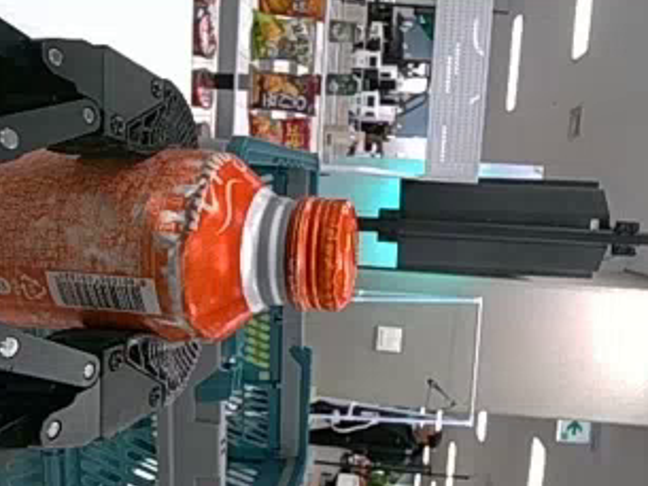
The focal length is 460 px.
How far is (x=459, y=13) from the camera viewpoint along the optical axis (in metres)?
1.571

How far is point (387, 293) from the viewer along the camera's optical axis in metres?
2.204

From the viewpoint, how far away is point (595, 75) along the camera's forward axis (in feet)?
11.617

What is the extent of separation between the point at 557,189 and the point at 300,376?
4.250 feet

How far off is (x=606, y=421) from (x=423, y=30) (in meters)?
5.959

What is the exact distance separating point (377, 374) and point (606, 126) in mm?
2616

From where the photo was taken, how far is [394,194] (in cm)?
226.2

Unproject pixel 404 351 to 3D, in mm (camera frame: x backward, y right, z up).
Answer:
(-2325, 415, -554)

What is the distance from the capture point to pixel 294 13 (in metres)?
1.554

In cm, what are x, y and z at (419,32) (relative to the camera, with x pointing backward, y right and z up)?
(-660.7, 140.4, 308.1)

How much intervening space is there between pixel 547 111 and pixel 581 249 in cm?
362.8

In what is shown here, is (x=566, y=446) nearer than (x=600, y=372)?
No

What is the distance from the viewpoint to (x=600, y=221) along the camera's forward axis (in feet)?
4.742

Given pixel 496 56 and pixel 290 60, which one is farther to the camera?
pixel 496 56

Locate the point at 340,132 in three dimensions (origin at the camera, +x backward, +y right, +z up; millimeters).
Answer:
(-1454, 56, 349)

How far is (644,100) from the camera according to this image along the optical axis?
282.0 centimetres

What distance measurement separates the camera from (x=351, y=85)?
1.452 m

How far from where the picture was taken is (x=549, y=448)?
3.704 metres

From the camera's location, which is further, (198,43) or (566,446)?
(566,446)

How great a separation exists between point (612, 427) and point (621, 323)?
44.74 inches

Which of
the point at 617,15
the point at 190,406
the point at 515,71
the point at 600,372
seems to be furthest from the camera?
the point at 515,71

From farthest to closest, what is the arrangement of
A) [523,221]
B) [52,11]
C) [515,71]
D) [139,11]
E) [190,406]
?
[515,71] > [523,221] > [139,11] > [52,11] > [190,406]

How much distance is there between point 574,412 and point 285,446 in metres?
2.117
